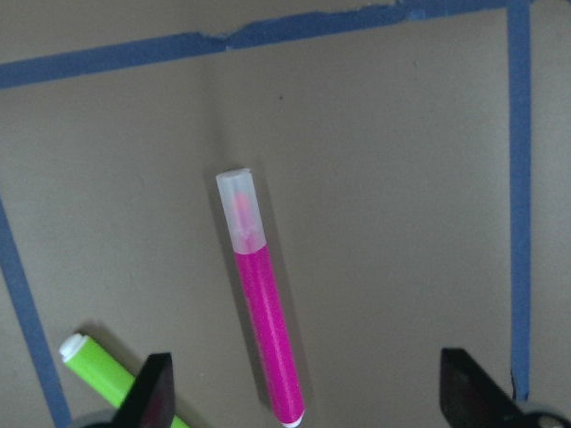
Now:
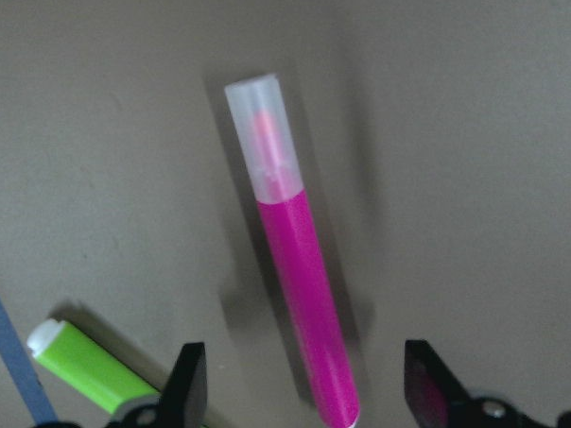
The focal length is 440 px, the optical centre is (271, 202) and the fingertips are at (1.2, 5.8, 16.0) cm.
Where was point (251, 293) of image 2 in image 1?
[227, 317]
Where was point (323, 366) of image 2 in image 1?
[277, 373]
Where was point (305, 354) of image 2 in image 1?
[264, 365]
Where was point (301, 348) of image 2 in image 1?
[263, 361]
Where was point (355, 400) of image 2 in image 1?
[301, 400]
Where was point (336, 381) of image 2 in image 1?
[286, 385]
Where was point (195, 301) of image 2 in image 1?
[185, 323]
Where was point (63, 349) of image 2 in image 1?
[85, 357]
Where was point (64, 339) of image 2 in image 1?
[86, 349]
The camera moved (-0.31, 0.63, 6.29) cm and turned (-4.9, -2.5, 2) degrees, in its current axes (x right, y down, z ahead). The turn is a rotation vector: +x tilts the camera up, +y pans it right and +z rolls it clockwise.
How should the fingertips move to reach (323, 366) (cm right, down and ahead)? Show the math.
Match in image 1: (277, 373)
Lens distortion: small
Corrected for the turn = (277, 373) rotated by (4.9, 2.5, -2) degrees = (301, 331)
Shift in y = 331 - 366 = -35 px
Pixels from centre = 331 - 202 = 129 px
Depth = (focal length * move down - pixels from centre * move ahead) / shift = (440 * 0.63 - 129 * 6.29) / (-35) = (277.2 - 811.41) / (-35) = -534.21 / (-35) = 15.3 cm
Right of the camera = (x - centre x) * depth / focal length = (323 - 271) * 15.3 / 440 = 1.8 cm
Down from the camera = (y - centre y) * depth / focal length = (366 - 202) * 15.3 / 440 = 5.7 cm
Offset = (right, down, depth) - fingertips = (1.8, 5.7, 15.3) - (1.2, 5.8, 16.0) = (0.6, -0.1, -0.7) cm
Would the fingertips close on that exact spot? yes
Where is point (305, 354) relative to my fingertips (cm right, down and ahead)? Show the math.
Match in image 1: (264, 365)
Lens distortion: small
Corrected for the turn = (264, 365) rotated by (4.9, 2.5, -2) degrees = (288, 323)
Shift in y = 323 - 354 = -31 px
Pixels from centre = 323 - 202 = 121 px
Depth = (focal length * move down - pixels from centre * move ahead) / shift = (440 * 0.63 - 121 * 6.29) / (-31) = (277.2 - 761.09) / (-31) = -483.89 / (-31) = 15.6 cm
Right of the camera = (x - centre x) * depth / focal length = (305 - 271) * 15.6 / 440 = 1.2 cm
Down from the camera = (y - centre y) * depth / focal length = (354 - 202) * 15.6 / 440 = 5.4 cm
Offset = (right, down, depth) - fingertips = (1.2, 5.4, 15.6) - (1.2, 5.8, 16.0) = (0.0, -0.4, -0.4) cm
Would the fingertips close on that exact spot? yes
